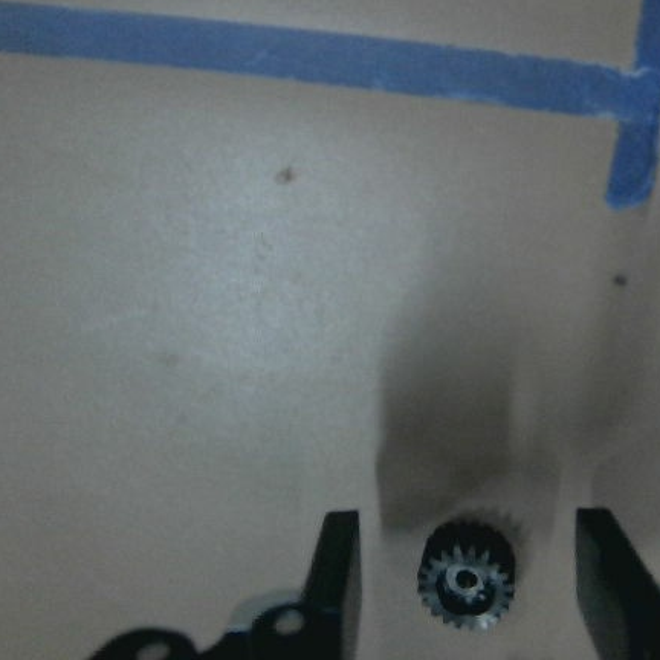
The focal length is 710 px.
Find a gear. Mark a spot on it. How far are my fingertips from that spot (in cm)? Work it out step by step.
Where the fingertips would meet: pixel (466, 549), depth ≈ 16.0 cm
Gear: pixel (466, 575), depth ≈ 16.3 cm
Ahead = object depth - fingertip depth = 16.3 - 16.0 = 0.3 cm
Right of the fingertips ≈ 0.0 cm
Down from the fingertips ≈ 0.7 cm
Distance = √(ahead² + right² + down²) = √(0.3² + 0.0² + 0.7²) = 0.8 cm
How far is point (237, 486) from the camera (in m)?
0.172
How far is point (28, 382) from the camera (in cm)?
17.2
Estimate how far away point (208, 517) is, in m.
0.175
